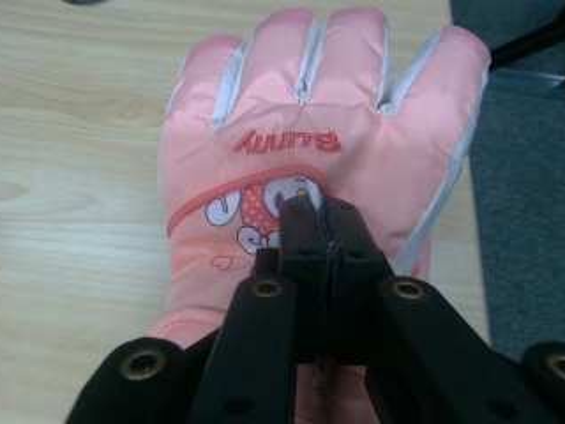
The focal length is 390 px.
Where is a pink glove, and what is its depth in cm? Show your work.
Location: (292, 121)
Edge pixels: (162, 170), (453, 185)
Size in the image = sqrt((453 - 162)**2 + (185 - 170)**2) = 291 px
Physical size ~ 10.3 cm
Depth = focal length * physical size / size in the image = 390 * 10.3 / 291 = 13.8 cm
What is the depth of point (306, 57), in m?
0.156
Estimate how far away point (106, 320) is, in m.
0.162
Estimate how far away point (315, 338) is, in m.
0.083
